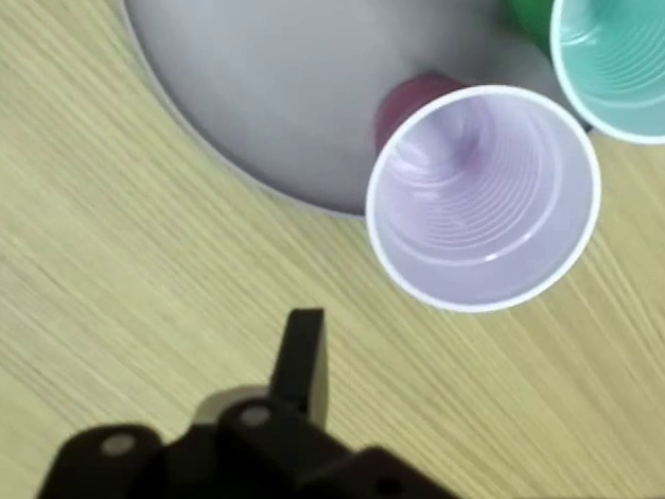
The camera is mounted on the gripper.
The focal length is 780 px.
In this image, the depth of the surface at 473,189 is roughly 39 cm.
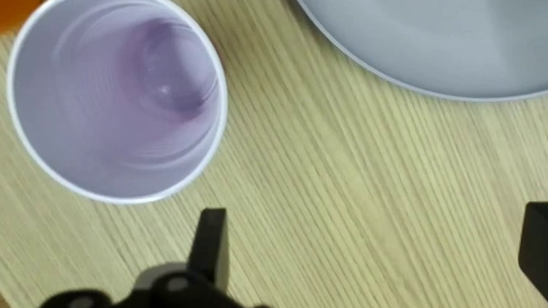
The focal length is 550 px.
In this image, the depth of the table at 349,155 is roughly 35 cm.
